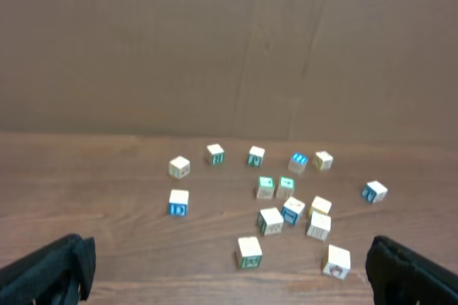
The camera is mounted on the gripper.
(1) teleop check: sideways distance from claw to the green-edged cube at pixel 286,183?
Solution: 12.4 cm right
(2) What advance is still needed to bring the fingertips level with the green-edged cube at pixel 286,183?
Solution: roughly 37.6 cm
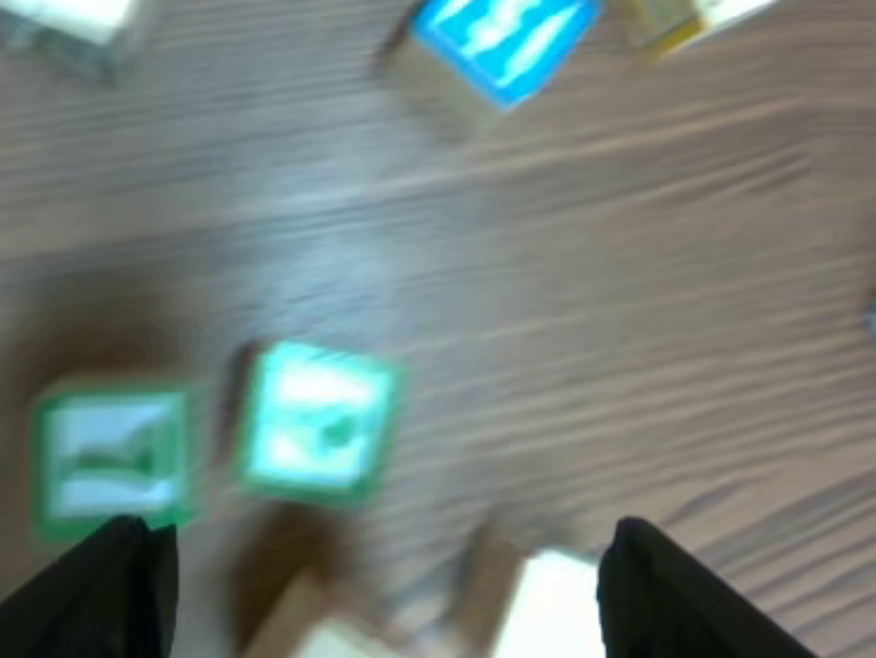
(3) teleop check: sideways distance from claw to the green-edged cube at pixel 325,393?
Solution: 0.7 cm left
(4) What advance is still needed to bring the fingertips level with the green-edged cube at pixel 325,393?
Solution: roughly 6.4 cm
